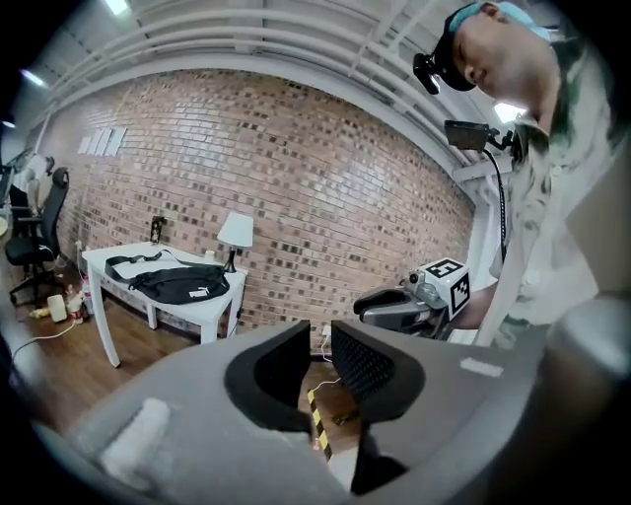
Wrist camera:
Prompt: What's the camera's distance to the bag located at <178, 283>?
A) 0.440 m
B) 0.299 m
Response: A) 0.440 m

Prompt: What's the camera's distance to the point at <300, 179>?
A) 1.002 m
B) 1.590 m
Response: A) 1.002 m

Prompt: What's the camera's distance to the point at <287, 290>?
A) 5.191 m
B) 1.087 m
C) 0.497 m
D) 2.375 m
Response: B) 1.087 m

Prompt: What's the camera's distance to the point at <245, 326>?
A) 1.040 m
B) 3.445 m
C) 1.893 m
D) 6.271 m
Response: A) 1.040 m

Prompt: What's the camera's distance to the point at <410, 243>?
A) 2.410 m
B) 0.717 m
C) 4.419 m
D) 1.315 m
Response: D) 1.315 m

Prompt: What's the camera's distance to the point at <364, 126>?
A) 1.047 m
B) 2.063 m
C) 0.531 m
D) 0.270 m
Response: A) 1.047 m

